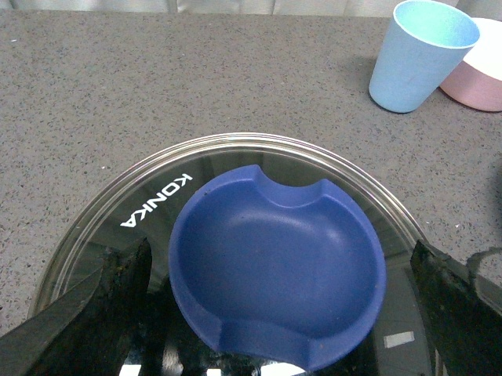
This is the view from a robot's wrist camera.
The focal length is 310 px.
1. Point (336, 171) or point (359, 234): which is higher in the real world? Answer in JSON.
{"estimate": "point (359, 234)"}
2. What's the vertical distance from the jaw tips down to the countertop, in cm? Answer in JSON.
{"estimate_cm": 11.8}
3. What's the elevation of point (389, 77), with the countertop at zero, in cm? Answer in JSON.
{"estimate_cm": 3.7}
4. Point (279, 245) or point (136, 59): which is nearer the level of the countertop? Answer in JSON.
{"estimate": "point (136, 59)"}
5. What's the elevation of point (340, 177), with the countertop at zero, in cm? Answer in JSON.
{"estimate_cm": 8.7}
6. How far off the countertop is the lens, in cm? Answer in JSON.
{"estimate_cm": 21.2}
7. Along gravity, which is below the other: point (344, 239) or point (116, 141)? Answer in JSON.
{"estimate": "point (116, 141)"}
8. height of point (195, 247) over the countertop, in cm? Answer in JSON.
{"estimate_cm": 13.0}
